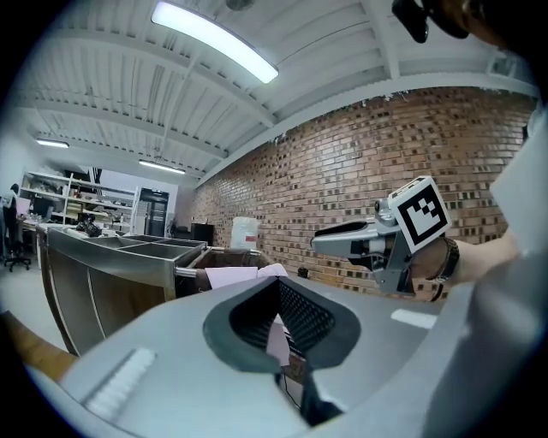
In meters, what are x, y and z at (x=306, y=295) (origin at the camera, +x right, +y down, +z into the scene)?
(0.020, 0.054, 0.072)

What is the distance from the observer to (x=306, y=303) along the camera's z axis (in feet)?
0.228

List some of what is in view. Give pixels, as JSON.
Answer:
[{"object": "pink garment", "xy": [229, 276]}]

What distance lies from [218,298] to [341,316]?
7.0cm

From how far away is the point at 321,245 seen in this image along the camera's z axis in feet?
0.529

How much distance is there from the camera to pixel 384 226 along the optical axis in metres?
0.137

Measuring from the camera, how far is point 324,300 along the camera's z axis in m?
0.065

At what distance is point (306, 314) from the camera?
6.7 cm

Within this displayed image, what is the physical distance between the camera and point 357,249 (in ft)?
0.460

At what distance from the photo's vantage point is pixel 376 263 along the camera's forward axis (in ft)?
0.485

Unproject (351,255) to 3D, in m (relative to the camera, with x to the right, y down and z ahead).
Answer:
(0.094, 0.056, 0.143)

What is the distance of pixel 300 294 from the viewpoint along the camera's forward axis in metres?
0.076
